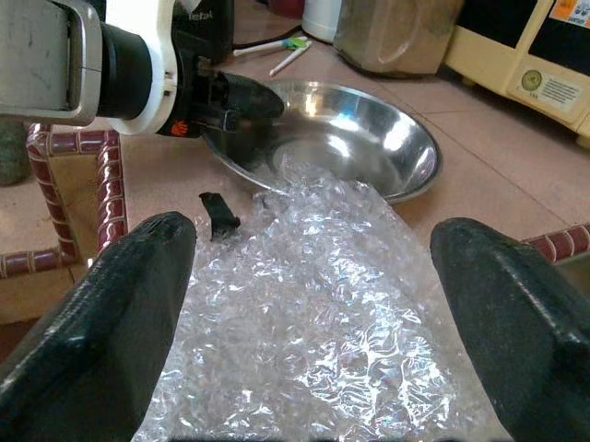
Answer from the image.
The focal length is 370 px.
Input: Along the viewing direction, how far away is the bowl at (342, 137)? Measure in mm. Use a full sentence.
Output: From the viewpoint of this photo, the bowl at (342, 137) is 311 mm away.
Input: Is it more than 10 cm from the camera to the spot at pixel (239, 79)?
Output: Yes.
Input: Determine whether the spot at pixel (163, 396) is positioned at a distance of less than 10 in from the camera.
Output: Yes.
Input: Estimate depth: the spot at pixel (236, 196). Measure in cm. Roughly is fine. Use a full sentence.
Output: The distance between the lens and the spot at pixel (236, 196) is 24 cm.
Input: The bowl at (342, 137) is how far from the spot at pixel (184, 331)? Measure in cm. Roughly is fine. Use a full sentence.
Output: The distance separating the spot at pixel (184, 331) and the bowl at (342, 137) is roughly 22 cm.
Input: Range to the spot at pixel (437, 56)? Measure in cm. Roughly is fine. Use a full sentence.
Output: The depth of the spot at pixel (437, 56) is 43 cm.
